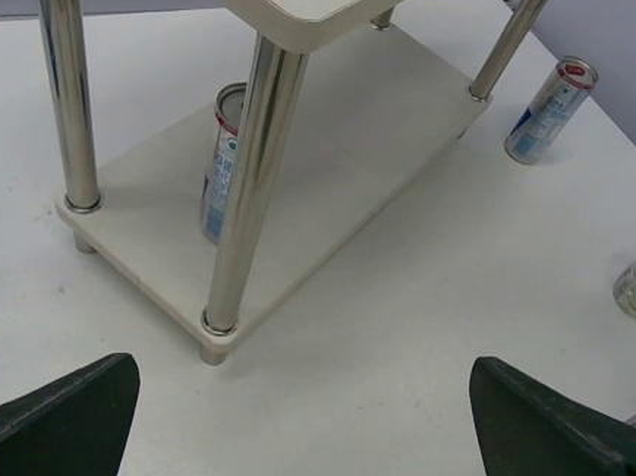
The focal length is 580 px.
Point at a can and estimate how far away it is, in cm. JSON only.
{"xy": [573, 78], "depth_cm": 65.8}
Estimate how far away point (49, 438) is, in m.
0.10
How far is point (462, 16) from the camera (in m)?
0.91
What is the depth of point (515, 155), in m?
0.75
